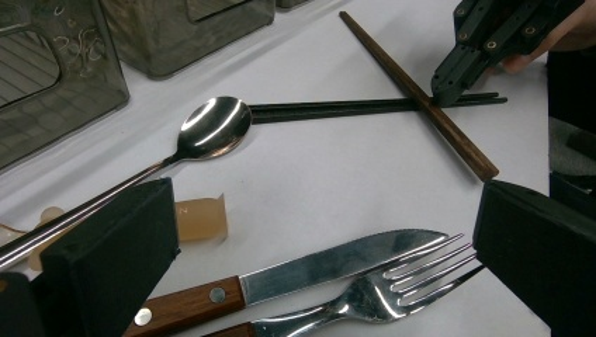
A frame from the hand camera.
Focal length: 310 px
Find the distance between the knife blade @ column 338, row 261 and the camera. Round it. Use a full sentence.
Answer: The knife blade @ column 338, row 261 sits 14cm from the camera.
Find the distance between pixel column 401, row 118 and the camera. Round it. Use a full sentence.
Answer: Pixel column 401, row 118 sits 23cm from the camera.
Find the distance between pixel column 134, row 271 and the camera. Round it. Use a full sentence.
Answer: Pixel column 134, row 271 sits 7cm from the camera.
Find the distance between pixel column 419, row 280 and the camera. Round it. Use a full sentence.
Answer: Pixel column 419, row 280 sits 14cm from the camera.
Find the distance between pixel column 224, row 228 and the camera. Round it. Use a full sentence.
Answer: Pixel column 224, row 228 sits 14cm from the camera.
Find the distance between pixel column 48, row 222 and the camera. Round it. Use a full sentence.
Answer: Pixel column 48, row 222 sits 13cm from the camera.
